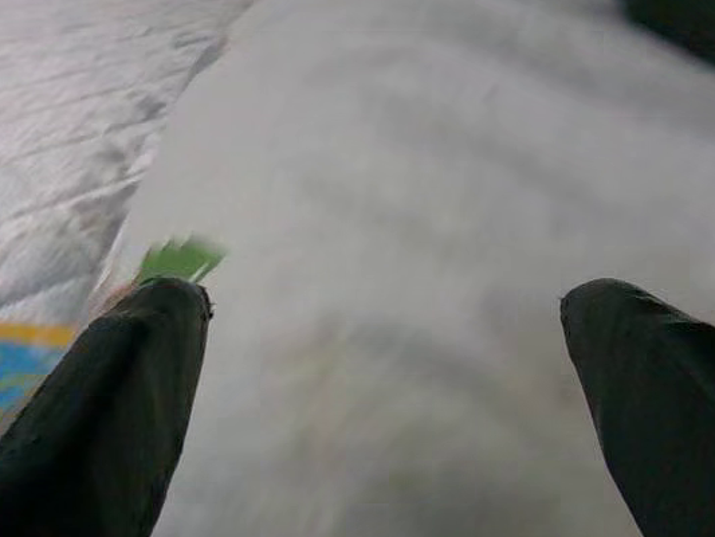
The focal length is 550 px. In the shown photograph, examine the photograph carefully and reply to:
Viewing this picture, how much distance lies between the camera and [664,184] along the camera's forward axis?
0.144 m

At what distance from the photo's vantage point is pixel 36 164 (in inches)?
19.66

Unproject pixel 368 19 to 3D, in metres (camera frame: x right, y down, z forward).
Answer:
(0.005, -0.113, 0.247)

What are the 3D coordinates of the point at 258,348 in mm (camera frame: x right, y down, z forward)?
(-27, 21, 147)

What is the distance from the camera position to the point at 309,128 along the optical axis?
199mm

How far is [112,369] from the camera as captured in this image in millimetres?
66

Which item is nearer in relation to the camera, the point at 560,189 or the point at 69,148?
the point at 560,189

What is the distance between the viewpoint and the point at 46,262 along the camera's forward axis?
1.301 feet

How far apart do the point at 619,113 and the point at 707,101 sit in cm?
2.8

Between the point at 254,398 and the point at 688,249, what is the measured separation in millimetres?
112

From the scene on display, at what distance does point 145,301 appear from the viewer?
0.269 feet

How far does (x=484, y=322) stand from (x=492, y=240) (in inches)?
0.98

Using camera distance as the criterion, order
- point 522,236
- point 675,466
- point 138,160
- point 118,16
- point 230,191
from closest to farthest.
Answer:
point 675,466 → point 522,236 → point 230,191 → point 138,160 → point 118,16

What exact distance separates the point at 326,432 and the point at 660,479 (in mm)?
74

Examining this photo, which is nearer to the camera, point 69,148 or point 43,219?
point 43,219

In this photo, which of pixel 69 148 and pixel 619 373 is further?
pixel 69 148

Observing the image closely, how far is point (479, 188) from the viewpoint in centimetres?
15.7

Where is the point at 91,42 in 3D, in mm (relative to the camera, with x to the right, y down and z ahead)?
(-382, -325, 772)

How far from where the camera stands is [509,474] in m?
0.114

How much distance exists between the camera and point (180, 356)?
3.40 inches

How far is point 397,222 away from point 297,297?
3.6 centimetres

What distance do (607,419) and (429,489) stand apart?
46 mm

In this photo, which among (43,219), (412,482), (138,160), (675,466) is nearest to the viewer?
(675,466)
